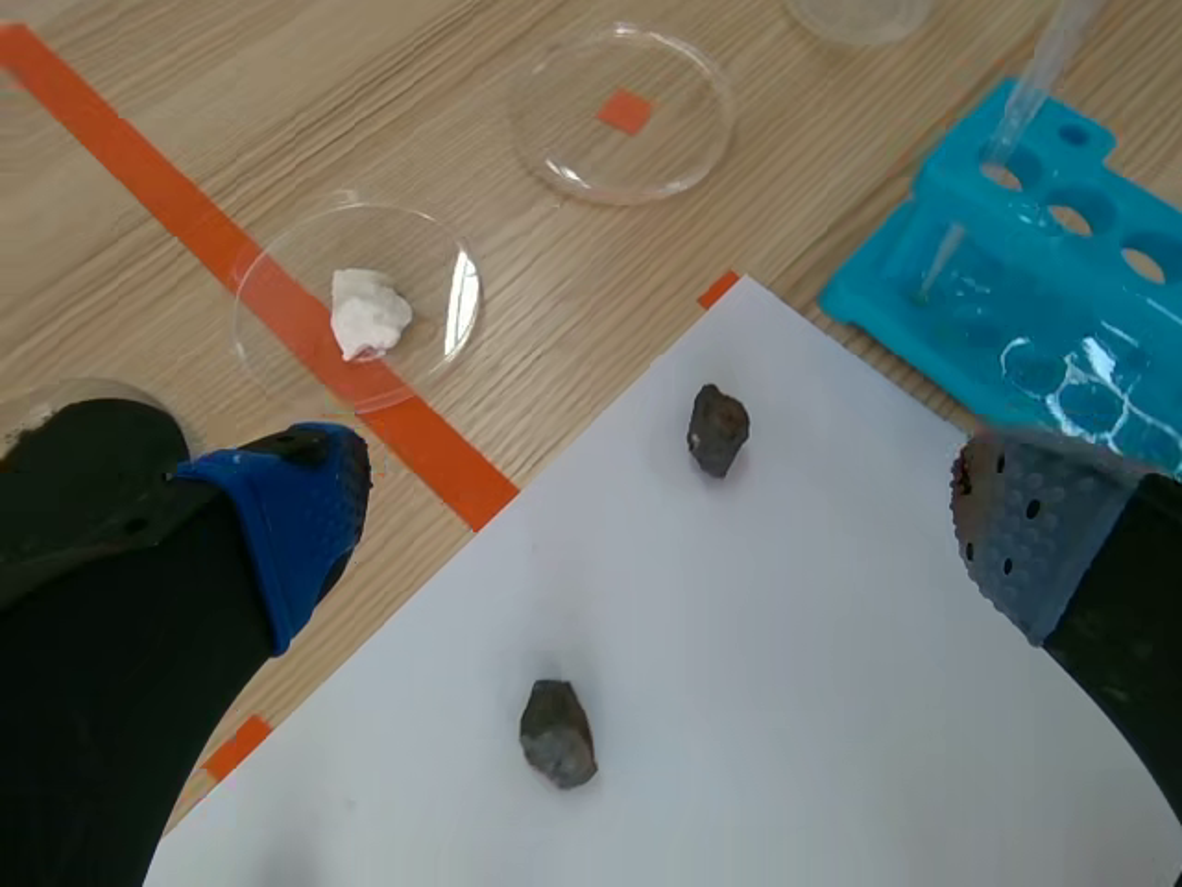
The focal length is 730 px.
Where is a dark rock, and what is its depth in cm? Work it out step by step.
Position in the image: (556, 730)
Opposite edges: (541, 680), (568, 787)
Apparent size = sqrt((568 - 541)^2 + (787 - 680)^2) = 110 px
Physical size ≈ 2.9 cm
Distance from the camera = focal length * physical size / apparent size = 730 * 2.9 / 110 = 19.2 cm
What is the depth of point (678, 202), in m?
0.288
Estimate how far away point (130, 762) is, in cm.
6.9
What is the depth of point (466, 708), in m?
0.213
